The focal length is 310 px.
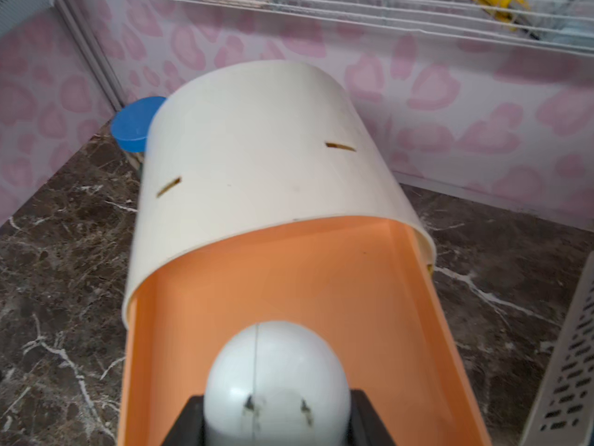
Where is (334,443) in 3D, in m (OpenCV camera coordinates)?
(0.009, 0.049, 0.074)

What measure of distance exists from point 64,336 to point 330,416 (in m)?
0.466

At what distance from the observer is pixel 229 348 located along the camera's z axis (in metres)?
0.081

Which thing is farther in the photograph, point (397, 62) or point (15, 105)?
point (15, 105)

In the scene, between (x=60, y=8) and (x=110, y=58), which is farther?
(x=110, y=58)

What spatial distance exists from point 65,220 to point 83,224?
0.127ft

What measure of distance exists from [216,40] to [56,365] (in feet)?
1.643

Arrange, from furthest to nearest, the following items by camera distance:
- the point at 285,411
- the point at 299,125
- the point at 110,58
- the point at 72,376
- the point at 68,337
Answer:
1. the point at 110,58
2. the point at 68,337
3. the point at 72,376
4. the point at 299,125
5. the point at 285,411

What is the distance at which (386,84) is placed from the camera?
0.452m

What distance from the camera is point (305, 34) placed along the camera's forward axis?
0.446 m

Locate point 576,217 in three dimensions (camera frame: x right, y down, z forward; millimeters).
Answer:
(378, -6, 468)

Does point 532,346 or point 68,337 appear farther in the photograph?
point 68,337

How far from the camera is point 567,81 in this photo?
37.6 cm

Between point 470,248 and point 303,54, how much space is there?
340mm

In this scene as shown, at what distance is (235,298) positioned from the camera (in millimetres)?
215

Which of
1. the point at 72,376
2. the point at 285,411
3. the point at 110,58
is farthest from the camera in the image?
the point at 110,58

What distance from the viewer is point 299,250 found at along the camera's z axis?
229 mm

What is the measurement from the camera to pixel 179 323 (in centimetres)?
20.8

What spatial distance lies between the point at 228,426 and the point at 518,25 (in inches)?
11.48

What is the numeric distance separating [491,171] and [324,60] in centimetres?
28.1

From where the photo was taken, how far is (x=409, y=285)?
0.214 m

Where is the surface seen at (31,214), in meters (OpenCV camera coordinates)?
(-0.478, -0.014, 0.516)

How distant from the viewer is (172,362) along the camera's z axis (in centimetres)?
19.6
